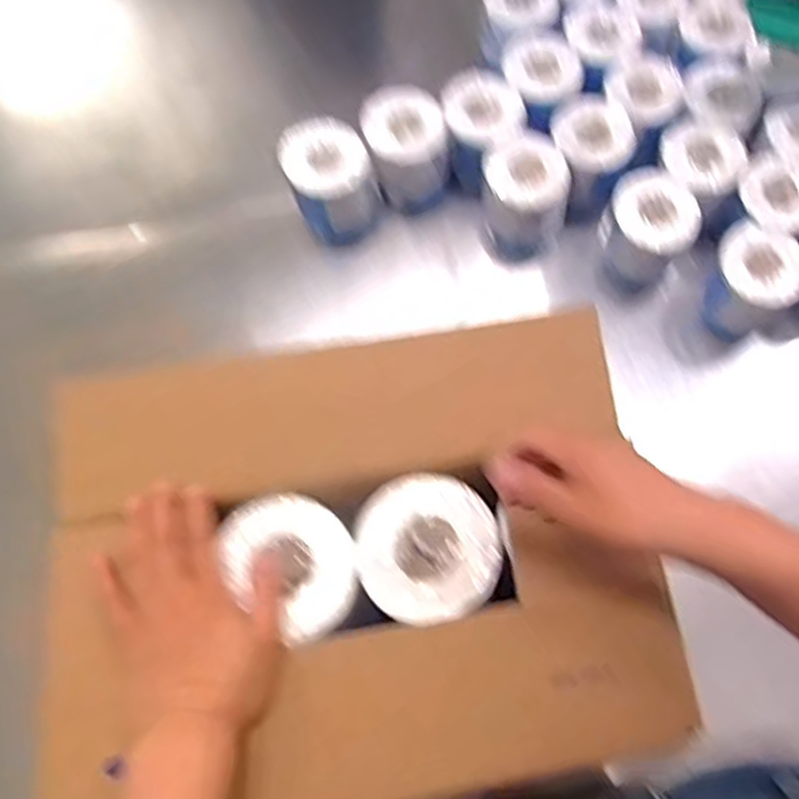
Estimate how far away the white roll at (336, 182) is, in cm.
94.0
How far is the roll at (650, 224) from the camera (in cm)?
94.1
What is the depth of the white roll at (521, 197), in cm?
94.9
